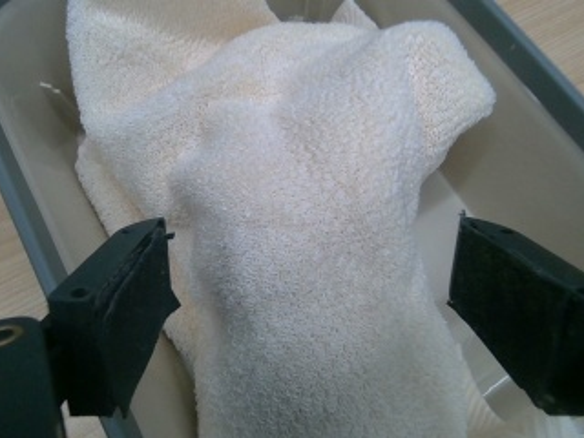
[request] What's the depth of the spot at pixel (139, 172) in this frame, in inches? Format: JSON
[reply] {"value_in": 6.1}
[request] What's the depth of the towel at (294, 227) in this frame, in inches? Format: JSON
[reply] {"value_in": 4.6}
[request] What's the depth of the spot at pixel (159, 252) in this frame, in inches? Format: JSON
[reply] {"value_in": 3.5}
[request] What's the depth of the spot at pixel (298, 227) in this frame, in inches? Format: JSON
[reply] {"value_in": 4.6}
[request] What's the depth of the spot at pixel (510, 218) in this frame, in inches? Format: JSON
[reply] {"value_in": 8.0}
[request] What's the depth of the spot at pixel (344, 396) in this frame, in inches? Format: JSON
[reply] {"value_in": 4.3}
